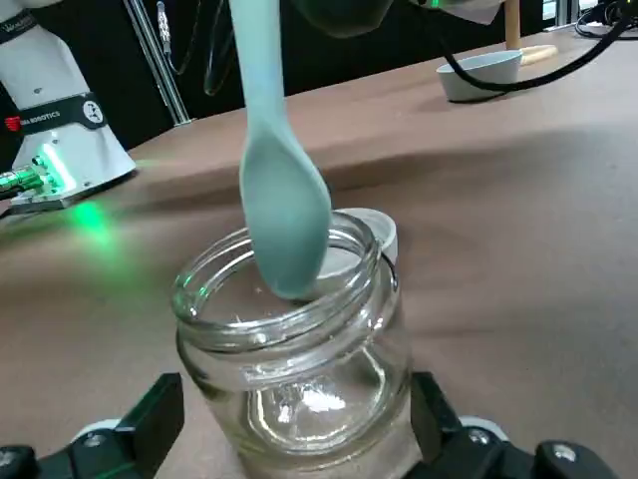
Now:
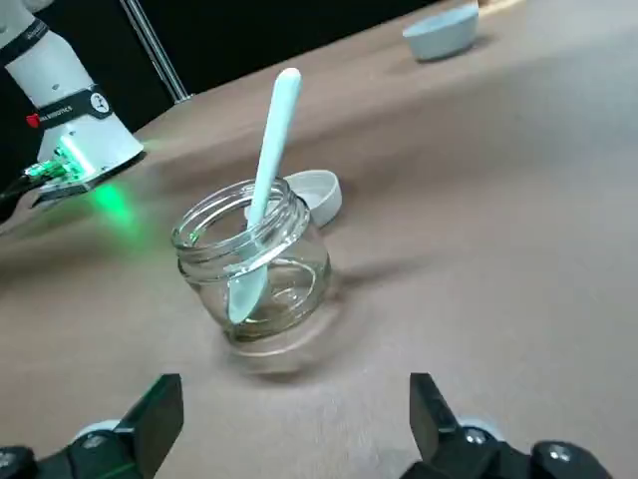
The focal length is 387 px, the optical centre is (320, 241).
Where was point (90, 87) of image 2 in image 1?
[84, 94]
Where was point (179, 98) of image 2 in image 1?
[180, 120]
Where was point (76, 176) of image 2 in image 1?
[54, 189]
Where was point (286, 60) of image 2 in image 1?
[296, 93]
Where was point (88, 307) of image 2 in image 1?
[30, 368]
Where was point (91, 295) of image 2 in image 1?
[39, 349]
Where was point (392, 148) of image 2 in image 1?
[445, 190]
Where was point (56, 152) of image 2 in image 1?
[34, 161]
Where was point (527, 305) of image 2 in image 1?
out of view
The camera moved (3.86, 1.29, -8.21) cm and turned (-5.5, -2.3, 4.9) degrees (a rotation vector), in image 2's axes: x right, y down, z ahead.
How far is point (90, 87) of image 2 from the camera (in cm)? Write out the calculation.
Match in image 1: (84, 94)
Lens distortion: small
Corrected for the turn = (84, 94) rotated by (5.5, 2.3, -4.9) degrees = (83, 75)
Parallax in y = 75 - 87 = -12 px
Pixels from centre = 75 - 241 = -166 px
Depth = (focal length * move down - pixels from centre * move ahead) / parallax = (387 * 1.29 - (-166) * (-8.21)) / (-12) = (499.23 - 1362.86) / (-12) = -863.63 / (-12) = 72.0 cm
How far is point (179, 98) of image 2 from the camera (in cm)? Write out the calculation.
Match in image 1: (180, 120)
Lens distortion: small
Corrected for the turn = (180, 120) rotated by (5.5, 2.3, -4.9) degrees = (181, 92)
Parallax in y = 92 - 98 = -6 px, too small to triangulate
Depth by eye: about 138.7 cm
